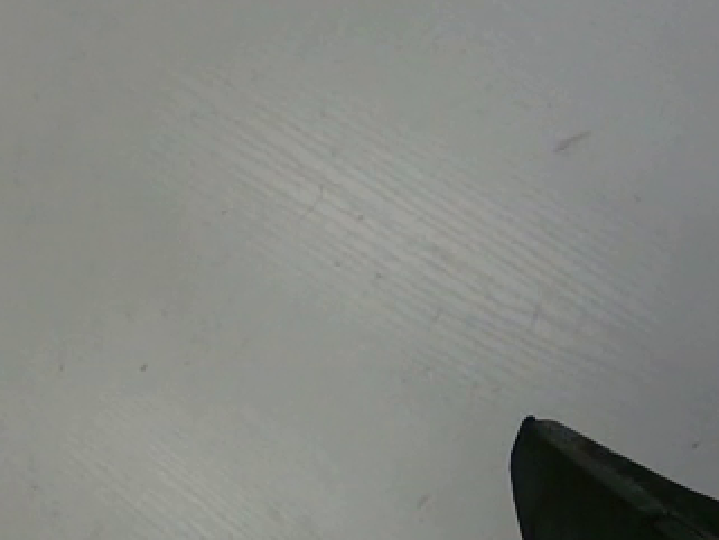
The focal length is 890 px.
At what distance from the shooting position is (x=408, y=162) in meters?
0.355

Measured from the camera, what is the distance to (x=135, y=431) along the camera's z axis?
14.20 inches

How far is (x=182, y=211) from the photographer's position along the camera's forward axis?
370mm

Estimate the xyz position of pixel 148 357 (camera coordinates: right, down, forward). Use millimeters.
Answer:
(-89, 37, 364)

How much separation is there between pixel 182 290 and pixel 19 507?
0.121 m

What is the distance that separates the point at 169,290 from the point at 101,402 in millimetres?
56

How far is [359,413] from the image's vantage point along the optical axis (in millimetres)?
345

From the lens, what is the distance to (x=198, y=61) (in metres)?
0.379

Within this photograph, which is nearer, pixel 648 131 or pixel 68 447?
pixel 648 131

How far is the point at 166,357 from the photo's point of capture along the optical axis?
0.363 m

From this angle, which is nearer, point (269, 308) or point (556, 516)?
point (556, 516)

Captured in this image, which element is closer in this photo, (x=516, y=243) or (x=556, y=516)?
(x=556, y=516)

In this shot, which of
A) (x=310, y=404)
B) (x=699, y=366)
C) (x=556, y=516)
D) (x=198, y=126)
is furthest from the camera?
(x=198, y=126)

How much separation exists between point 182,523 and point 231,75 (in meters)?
0.188

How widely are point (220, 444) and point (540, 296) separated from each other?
138mm

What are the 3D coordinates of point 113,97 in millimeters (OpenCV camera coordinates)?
(-109, -77, 384)

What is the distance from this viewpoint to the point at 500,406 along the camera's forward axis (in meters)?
0.336

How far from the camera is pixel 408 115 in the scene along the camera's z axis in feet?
1.174

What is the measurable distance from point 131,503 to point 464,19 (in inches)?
9.37

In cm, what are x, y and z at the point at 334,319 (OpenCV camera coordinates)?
(-1.1, 2.0, 35.2)

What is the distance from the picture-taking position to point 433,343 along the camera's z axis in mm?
344

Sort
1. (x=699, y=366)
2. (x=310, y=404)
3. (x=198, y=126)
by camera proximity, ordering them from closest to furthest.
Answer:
1. (x=699, y=366)
2. (x=310, y=404)
3. (x=198, y=126)

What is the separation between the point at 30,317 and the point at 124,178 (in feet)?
0.245
